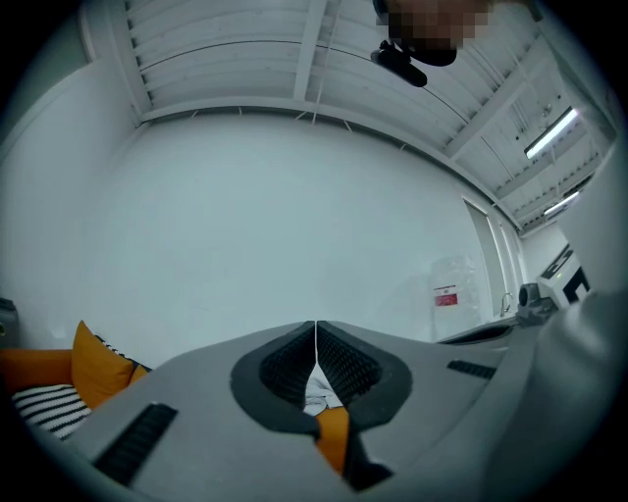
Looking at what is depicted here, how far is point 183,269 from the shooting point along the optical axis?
0.559m

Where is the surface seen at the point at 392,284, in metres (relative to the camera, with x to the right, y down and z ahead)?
(0.428, 0.180, 0.734)

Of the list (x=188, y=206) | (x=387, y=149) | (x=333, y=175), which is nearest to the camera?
(x=188, y=206)

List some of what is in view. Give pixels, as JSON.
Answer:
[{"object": "slatted white ceiling", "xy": [227, 49]}]

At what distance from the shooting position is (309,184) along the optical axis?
864 millimetres

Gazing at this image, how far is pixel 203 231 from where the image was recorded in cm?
64.0

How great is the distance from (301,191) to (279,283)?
0.540 metres

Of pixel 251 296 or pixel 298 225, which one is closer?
pixel 251 296

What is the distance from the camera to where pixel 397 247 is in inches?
32.53

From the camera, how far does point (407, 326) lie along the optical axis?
659 millimetres

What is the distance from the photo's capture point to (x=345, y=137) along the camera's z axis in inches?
45.29

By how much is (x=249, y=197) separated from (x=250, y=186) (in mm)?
82

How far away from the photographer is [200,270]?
0.578 metres

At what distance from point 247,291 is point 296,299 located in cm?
21.4

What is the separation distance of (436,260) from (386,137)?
4.485ft

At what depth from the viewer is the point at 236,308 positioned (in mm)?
559

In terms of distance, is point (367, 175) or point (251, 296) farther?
point (367, 175)

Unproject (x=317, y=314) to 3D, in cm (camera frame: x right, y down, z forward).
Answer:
(1.7, 27.4, 61.6)
